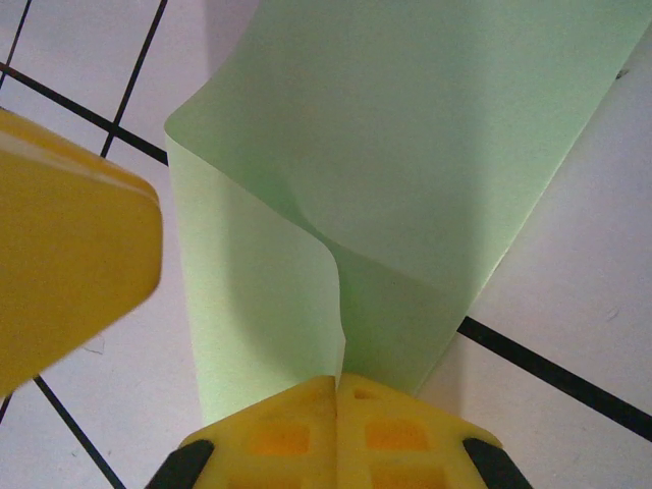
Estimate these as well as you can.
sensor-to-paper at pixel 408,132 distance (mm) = 95
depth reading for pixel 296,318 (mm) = 103
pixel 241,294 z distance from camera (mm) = 111
